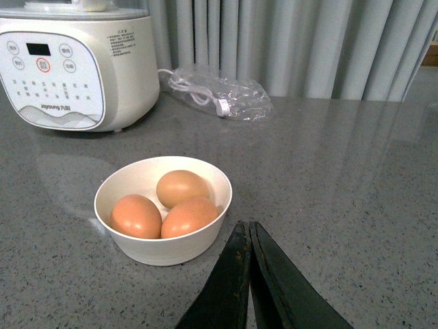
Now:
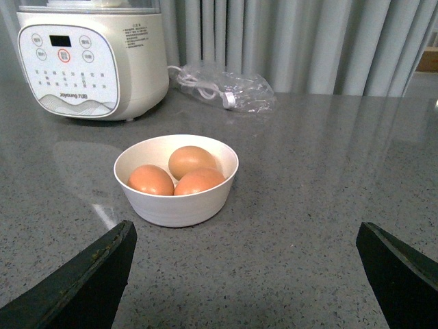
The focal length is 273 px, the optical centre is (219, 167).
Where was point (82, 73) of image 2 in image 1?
[64, 84]
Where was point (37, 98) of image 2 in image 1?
[17, 109]
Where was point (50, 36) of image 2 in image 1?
[28, 44]
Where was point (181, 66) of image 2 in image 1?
[173, 69]
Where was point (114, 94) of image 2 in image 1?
[99, 106]
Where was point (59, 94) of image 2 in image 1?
[40, 106]
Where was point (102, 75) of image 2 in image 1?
[85, 85]
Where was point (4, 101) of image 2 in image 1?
out of view
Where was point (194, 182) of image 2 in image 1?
[183, 219]
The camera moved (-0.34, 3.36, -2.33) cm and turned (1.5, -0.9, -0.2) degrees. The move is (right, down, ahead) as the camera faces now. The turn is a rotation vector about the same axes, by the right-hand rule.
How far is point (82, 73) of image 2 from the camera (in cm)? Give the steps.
Match in image 1: (64, 84)
Lens distortion: small
Without the rotation = (64, 84) rotated by (-1.5, 0.9, 0.2) degrees = (71, 92)
Disparity in y = 92 − 73 = 19 px
Pixels from centre = 92 − 167 = -75 px
Depth = (focal length × move down − pixels from centre × move ahead) / disparity = (273 × 3.36 − (-75) × (-2.33)) / 19 = (917.28 − 174.75) / 19 = 742.53 / 19 = 39.1 cm
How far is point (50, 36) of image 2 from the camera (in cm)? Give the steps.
Match in image 1: (28, 44)
Lens distortion: small
Without the rotation = (28, 44) rotated by (-1.5, 0.9, 0.2) degrees = (37, 53)
Disparity in y = 53 − 36 = 17 px
Pixels from centre = 53 − 167 = -114 px
Depth = (focal length × move down − pixels from centre × move ahead) / disparity = (273 × 3.36 − (-114) × (-2.33)) / 17 = (917.28 − 265.62) / 17 = 651.66 / 17 = 38.3 cm
